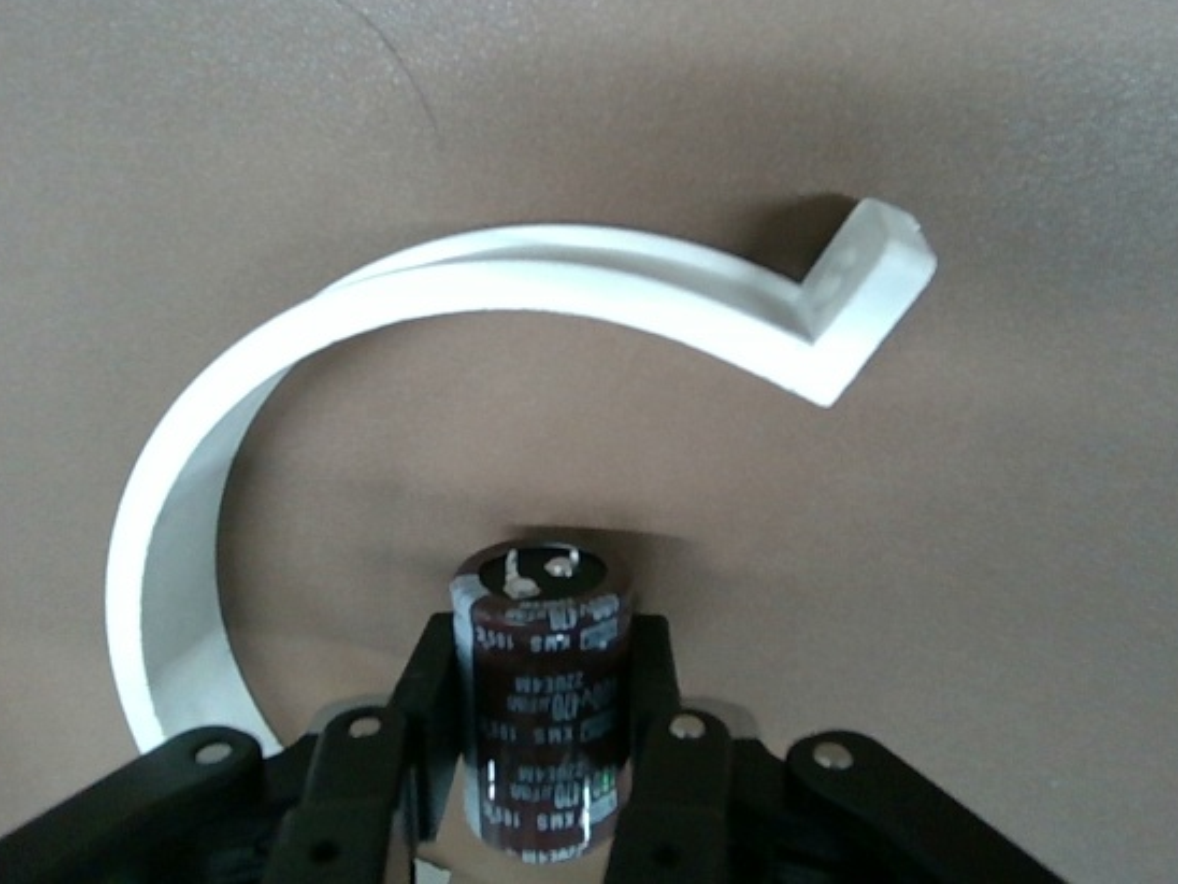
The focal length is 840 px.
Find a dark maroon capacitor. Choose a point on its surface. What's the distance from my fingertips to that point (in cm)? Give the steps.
Where the fingertips would meet: at (545, 692), depth ~ 16.4 cm
Dark maroon capacitor: at (540, 605), depth ~ 12.8 cm
Forward = object depth - fingertip depth = 12.8 - 16.4 = -3.6 cm
Right of the fingertips ~ 0.1 cm
Down from the fingertips ~ -2.7 cm
Straight-line distance = sqrt(forward**2 + right**2 + down**2) = sqrt((-3.6)**2 + 0.1**2 + (-2.7)**2) = 4.5 cm
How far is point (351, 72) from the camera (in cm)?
13.3
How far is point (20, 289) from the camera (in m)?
0.152
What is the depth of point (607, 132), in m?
0.132
